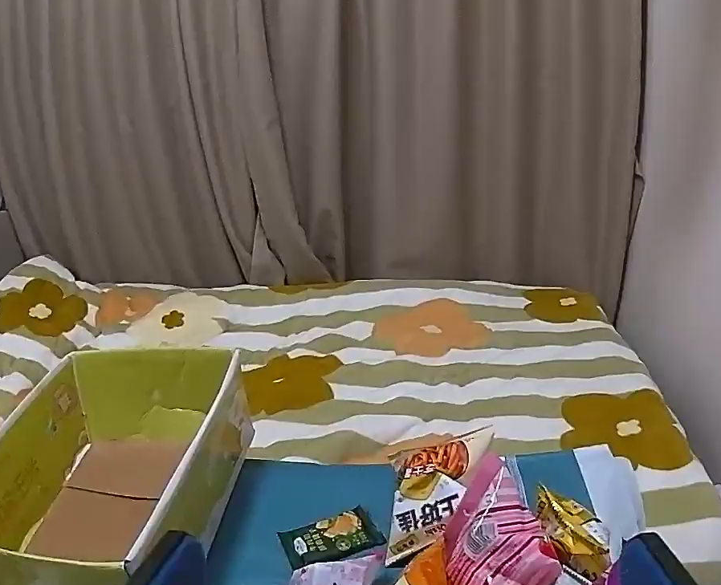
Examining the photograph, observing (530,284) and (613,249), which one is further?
(530,284)

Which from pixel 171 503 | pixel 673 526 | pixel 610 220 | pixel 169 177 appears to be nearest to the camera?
pixel 171 503

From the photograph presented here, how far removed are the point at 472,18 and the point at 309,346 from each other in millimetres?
1022

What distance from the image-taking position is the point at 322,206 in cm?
147.8

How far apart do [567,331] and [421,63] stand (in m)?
0.832

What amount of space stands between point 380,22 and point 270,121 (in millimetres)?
417

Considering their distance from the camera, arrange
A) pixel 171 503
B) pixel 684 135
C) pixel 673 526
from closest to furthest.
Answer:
pixel 171 503, pixel 673 526, pixel 684 135

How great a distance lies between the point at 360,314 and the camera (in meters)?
1.267

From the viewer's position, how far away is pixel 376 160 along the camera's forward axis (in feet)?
4.652

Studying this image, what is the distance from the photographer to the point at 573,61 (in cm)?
122.1

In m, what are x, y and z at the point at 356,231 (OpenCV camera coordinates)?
(-0.015, -0.192, 1.549)

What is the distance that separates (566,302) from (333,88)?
2.920 feet

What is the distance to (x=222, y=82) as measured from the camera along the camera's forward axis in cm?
133.6

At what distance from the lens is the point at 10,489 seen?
1.339ft

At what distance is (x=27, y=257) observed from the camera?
4.968 feet

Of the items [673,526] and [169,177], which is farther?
[169,177]

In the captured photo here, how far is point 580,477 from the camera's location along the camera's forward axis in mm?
485

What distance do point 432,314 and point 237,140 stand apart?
778mm

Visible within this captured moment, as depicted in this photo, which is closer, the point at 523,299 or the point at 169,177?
the point at 523,299

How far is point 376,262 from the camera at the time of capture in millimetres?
1555

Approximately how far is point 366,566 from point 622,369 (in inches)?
33.47

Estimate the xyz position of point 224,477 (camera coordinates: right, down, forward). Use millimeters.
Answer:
(-141, 181, 462)

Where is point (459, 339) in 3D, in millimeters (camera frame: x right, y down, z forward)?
(233, 109, 1146)
